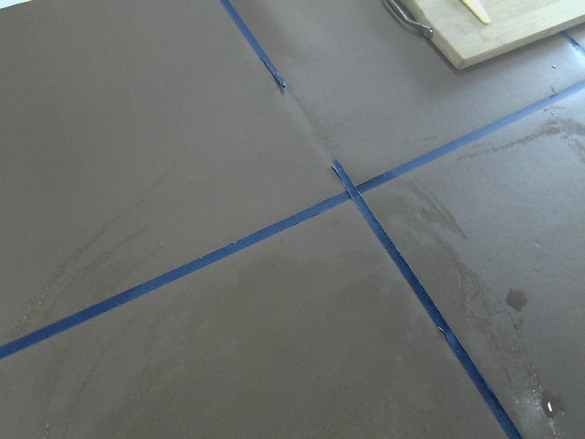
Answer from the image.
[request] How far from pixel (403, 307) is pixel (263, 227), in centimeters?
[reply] They're about 15.1 centimeters apart.
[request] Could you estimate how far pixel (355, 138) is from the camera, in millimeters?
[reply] 468 millimeters, roughly.
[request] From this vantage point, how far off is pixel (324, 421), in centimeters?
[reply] 34.5 centimeters.
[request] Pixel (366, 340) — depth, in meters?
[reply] Pixel (366, 340) sits about 0.376 meters away.
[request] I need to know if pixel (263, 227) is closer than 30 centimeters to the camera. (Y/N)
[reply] N
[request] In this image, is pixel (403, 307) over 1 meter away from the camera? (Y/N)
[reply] N
